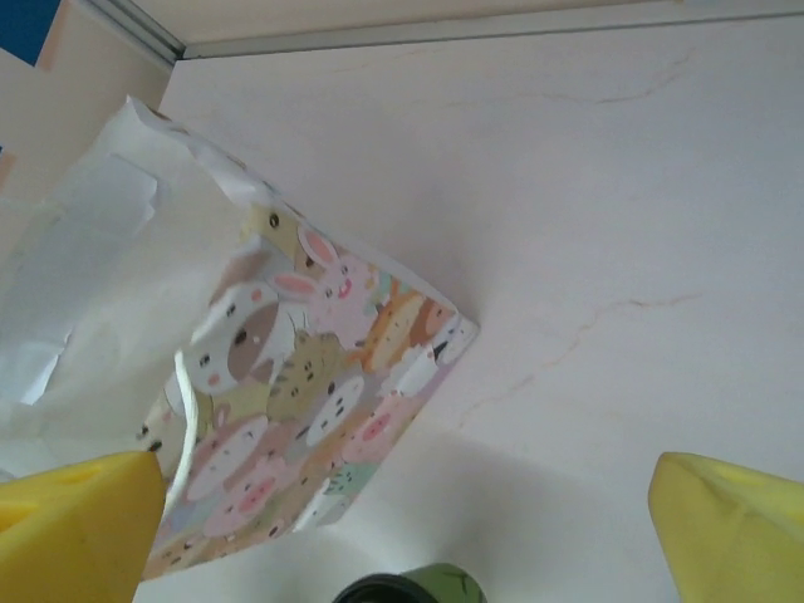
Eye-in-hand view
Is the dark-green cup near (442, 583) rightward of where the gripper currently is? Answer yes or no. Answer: yes
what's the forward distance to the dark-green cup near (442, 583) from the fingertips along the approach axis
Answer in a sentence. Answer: The gripper's remaining advance to be level with the dark-green cup near (442, 583) is 12.9 centimeters.
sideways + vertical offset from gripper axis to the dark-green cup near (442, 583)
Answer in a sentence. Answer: In the gripper's frame, pointing the fingers straight at the dark-green cup near (442, 583) calls for a shift of 2.5 centimeters to the right and 22.8 centimeters down.
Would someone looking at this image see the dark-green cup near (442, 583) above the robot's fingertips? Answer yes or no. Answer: No.
